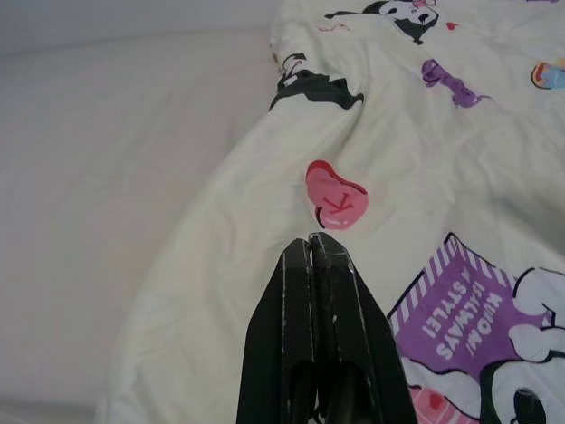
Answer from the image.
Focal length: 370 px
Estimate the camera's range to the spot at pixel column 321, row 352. It's roughly 2.7 inches from the lens.
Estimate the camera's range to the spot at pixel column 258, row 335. It's roughly 2.8 inches from the lens.
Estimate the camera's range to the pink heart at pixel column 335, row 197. It's roughly 12.9 inches from the lens.
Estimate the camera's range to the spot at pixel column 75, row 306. It's roughly 11.8 inches from the lens.
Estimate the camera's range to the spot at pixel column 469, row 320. It's roughly 9.8 inches from the lens.
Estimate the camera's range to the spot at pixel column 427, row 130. It's roughly 16.1 inches from the lens.
